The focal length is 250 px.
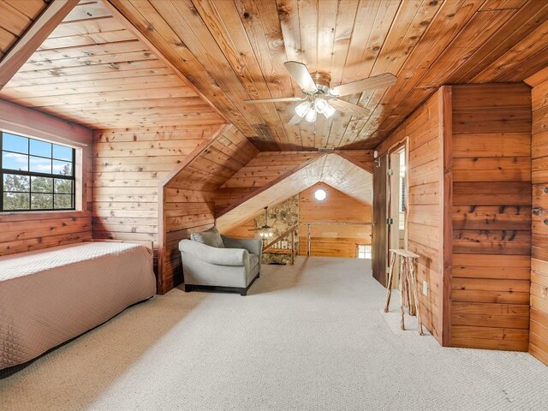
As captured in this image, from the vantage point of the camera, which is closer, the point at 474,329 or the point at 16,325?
the point at 16,325

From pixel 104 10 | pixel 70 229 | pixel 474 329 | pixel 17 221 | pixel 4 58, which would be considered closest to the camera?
pixel 4 58

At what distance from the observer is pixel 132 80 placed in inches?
82.8

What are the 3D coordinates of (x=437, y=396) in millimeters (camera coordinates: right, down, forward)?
(1012, 1181, 1522)

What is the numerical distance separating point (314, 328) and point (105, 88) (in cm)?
296

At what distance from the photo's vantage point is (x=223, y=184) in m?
4.64

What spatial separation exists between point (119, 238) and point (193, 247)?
1.05 meters

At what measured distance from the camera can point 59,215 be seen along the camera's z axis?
2.94 metres

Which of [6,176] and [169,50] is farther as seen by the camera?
[6,176]

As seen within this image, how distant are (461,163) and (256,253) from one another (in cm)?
286

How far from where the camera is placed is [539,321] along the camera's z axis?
6.15 feet

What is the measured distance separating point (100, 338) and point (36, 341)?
0.46 metres

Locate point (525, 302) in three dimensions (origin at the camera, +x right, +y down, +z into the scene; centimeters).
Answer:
(200, 77, 196)

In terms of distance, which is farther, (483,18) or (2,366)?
(2,366)

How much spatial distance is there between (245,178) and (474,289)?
355cm

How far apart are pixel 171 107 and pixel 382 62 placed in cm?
211

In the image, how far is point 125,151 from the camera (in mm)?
3332

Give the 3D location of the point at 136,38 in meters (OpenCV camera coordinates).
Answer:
(-0.89, -1.08, 1.60)

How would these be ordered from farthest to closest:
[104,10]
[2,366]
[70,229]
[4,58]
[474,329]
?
[70,229], [474,329], [2,366], [104,10], [4,58]

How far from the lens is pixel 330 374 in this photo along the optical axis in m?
1.72

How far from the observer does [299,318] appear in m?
2.56

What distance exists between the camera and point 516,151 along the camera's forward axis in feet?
6.43

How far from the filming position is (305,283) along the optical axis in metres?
3.71
